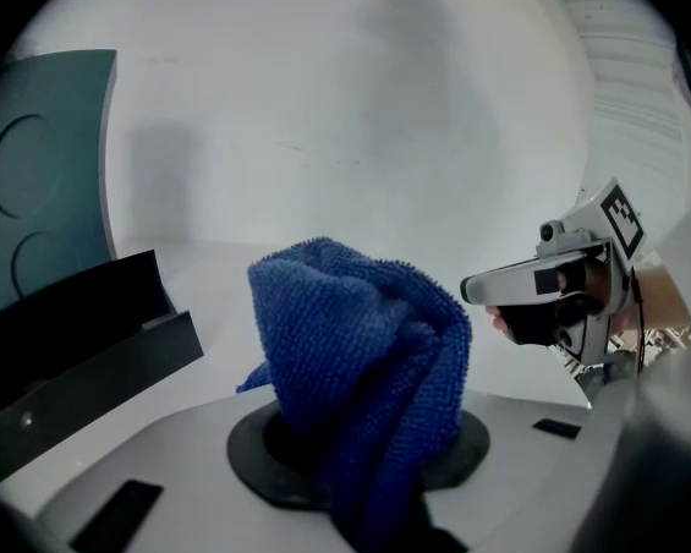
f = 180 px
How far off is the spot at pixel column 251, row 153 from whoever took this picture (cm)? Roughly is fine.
24

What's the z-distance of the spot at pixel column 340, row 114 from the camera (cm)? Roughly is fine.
25

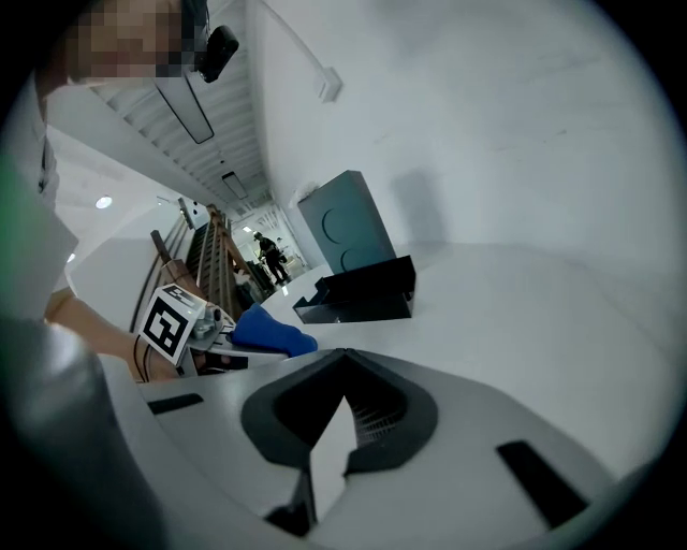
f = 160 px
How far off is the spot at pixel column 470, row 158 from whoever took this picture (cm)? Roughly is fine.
21

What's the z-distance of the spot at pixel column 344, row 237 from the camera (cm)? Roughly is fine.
35

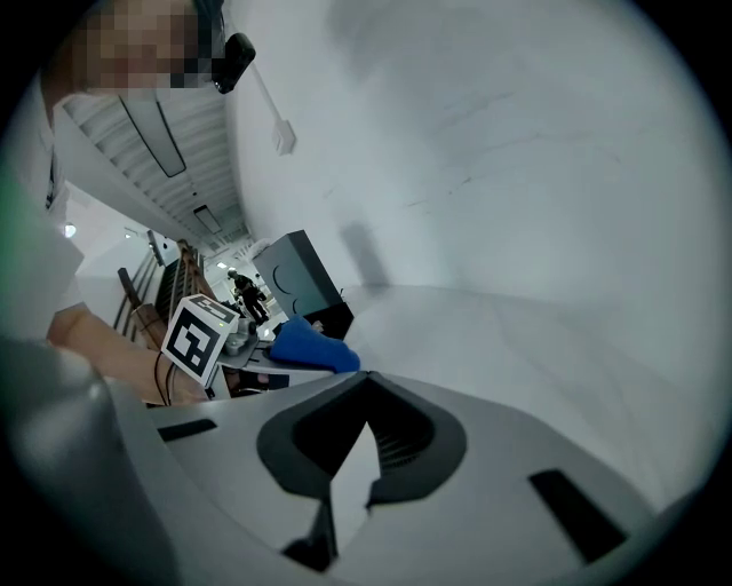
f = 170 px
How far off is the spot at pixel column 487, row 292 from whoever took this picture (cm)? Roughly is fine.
26

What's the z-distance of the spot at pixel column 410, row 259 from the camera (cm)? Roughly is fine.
37

